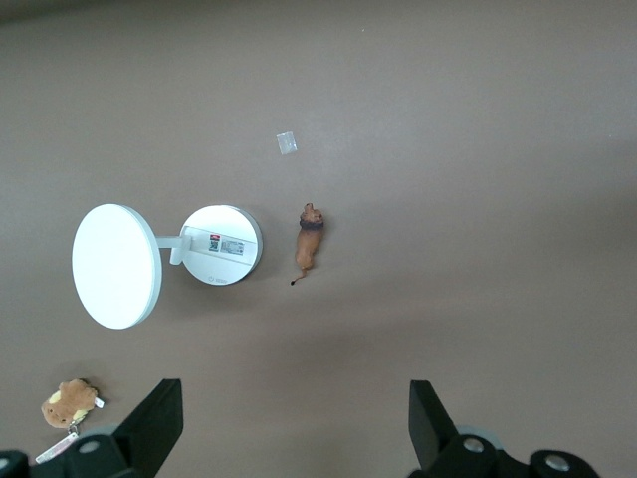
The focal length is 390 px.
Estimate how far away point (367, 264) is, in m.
0.588
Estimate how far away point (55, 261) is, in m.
0.616
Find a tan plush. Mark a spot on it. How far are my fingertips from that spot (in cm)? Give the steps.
Where the fingertips would meet: at (297, 389), depth ≈ 16.4 cm
Tan plush: at (67, 407), depth ≈ 60.7 cm
Forward = object depth − fingertip depth = 60.7 − 16.4 = 44.3 cm
Right of the fingertips ≈ -39.3 cm
Down from the fingertips ≈ 19.9 cm
Straight-line distance = √(forward² + right² + down²) = √(44.3² + (-39.3)² + 19.9²) = 62.5 cm
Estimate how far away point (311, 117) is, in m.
0.570
